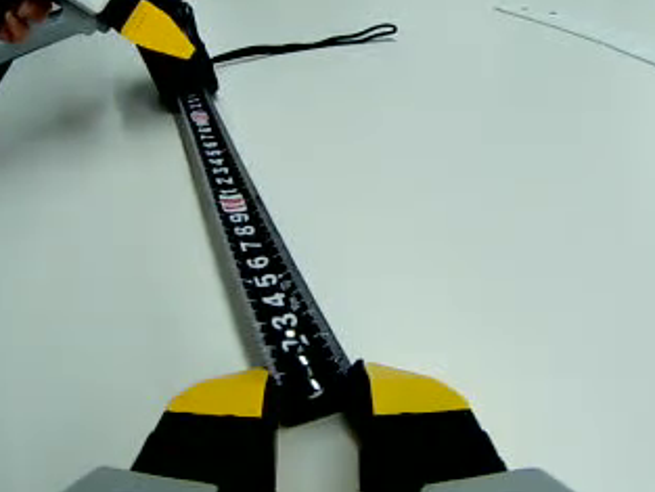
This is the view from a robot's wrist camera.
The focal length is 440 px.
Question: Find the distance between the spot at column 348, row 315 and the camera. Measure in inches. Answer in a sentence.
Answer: In this image, the depth of the spot at column 348, row 315 is roughly 6.2 inches.

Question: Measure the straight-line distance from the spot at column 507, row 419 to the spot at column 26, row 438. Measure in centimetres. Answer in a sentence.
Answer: The straight-line distance between the spot at column 507, row 419 and the spot at column 26, row 438 is 15.9 centimetres.

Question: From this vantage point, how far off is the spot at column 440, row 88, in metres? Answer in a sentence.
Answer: In camera coordinates, the spot at column 440, row 88 has a depth of 0.279 metres.

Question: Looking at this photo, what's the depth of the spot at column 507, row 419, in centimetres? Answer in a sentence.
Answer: The spot at column 507, row 419 sits 12.0 centimetres from the camera.

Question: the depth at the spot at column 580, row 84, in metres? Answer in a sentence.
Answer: The camera is separated from the spot at column 580, row 84 by 0.269 metres.

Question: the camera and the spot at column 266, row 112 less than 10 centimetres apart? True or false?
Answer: False

